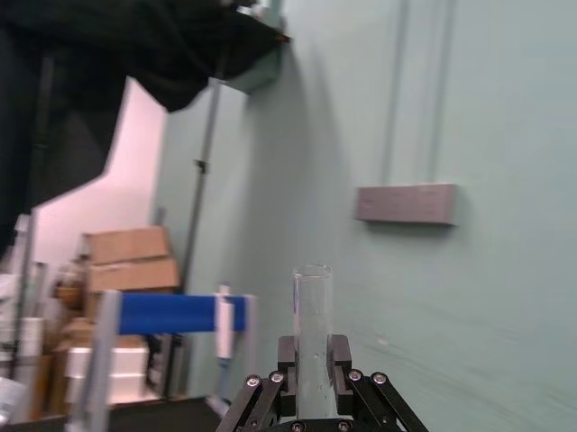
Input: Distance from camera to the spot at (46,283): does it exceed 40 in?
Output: yes
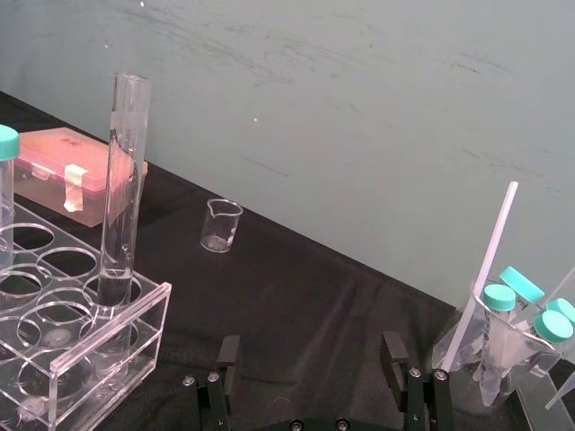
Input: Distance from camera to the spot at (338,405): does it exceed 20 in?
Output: no
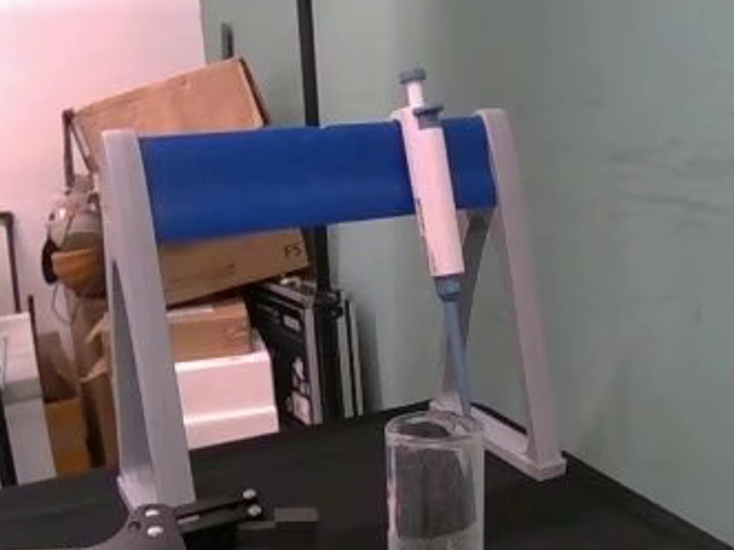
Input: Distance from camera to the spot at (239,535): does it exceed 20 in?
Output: no
